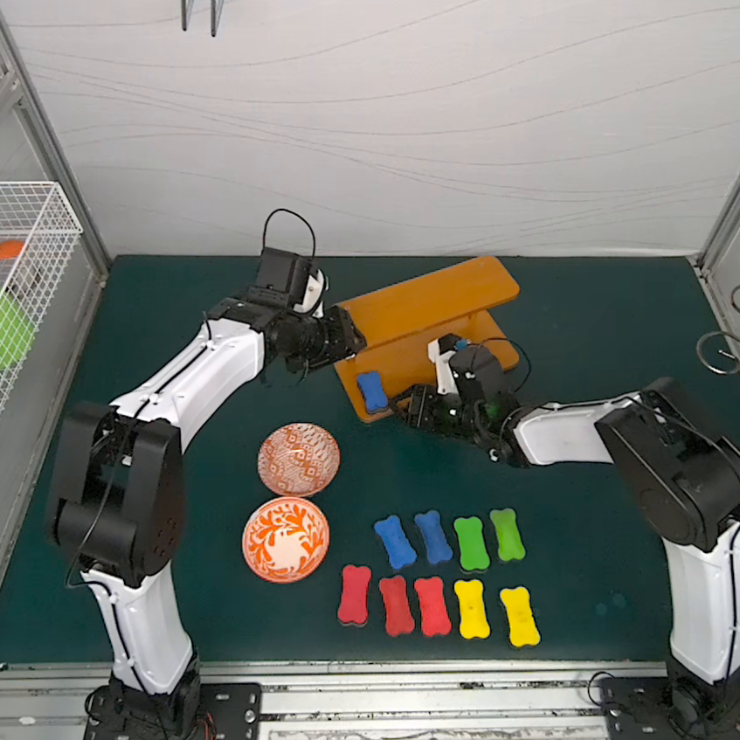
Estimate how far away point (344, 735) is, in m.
0.746
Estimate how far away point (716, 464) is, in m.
0.559
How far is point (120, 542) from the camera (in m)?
0.497
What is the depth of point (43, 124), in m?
1.009
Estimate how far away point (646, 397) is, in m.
0.614
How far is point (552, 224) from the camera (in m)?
1.211
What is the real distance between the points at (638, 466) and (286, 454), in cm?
54.9
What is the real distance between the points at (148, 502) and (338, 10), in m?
0.726
